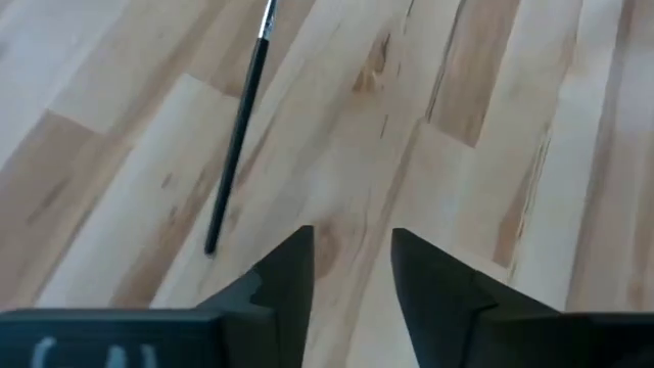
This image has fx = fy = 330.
Query: To get my fingers lined up with the thin dark-handled makeup brush at (x=248, y=97), which way and how far do I move sideways?
Result: Left by 0.056 m.
Query: Gripper vs the thin dark-handled makeup brush at (x=248, y=97) in the camera picture: move up or move down to point straight at it?
Result: Up.
Query: I need the approach-axis distance from the fingertips to the thin dark-handled makeup brush at (x=248, y=97).
Result: 0.094 m.
